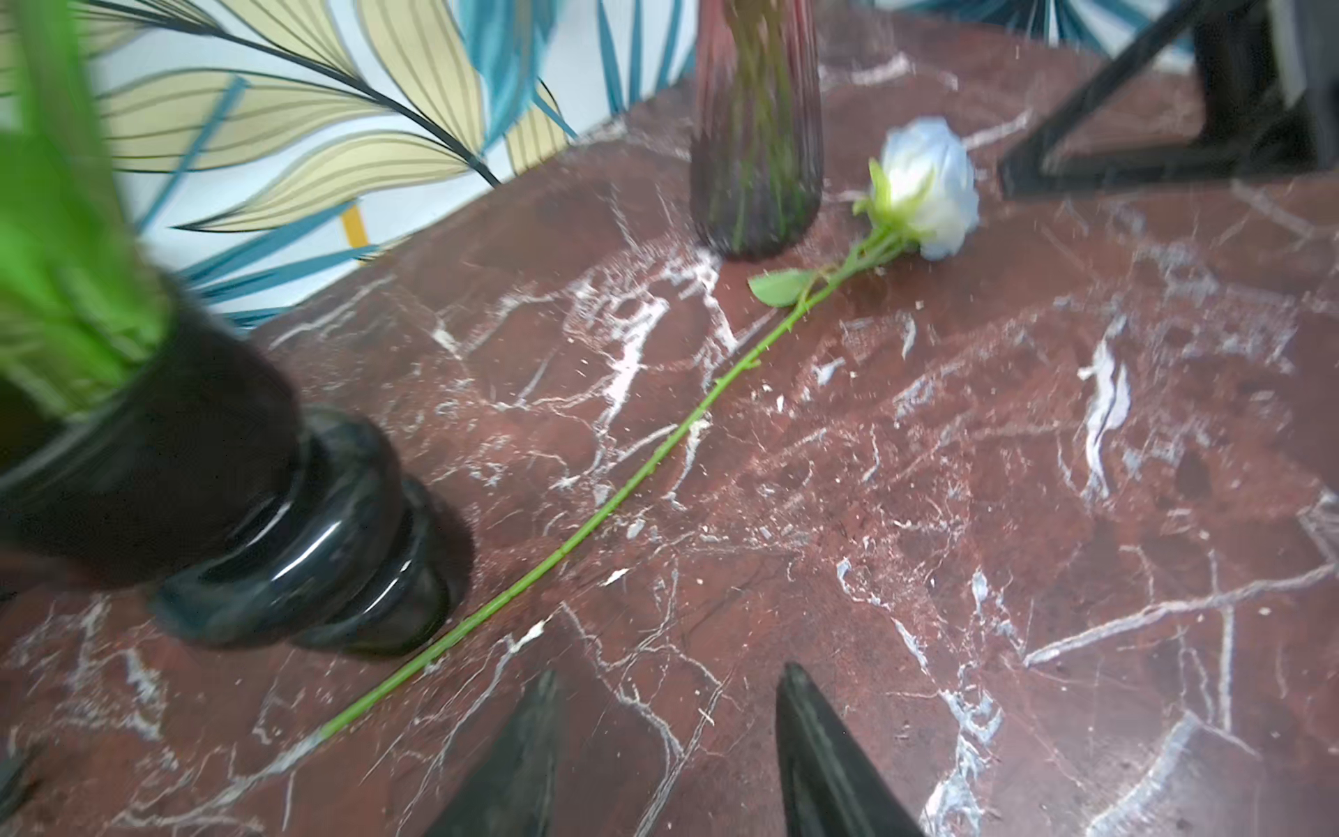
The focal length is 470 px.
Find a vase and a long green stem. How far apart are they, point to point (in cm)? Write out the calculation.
Vase: pixel (755, 169), depth ≈ 32.1 cm
Long green stem: pixel (876, 248), depth ≈ 34.5 cm
Difference across the image ≈ 10.2 cm
Depth difference = 34.5 - 32.1 = 2.4 cm
Straight-line distance = sqrt(difference across the image^2 + depth difference^2) = sqrt(10.2^2 + 2.4^2) = 10.5 cm
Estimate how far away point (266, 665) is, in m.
0.27
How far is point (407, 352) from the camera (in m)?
0.39
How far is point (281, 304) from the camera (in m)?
0.47
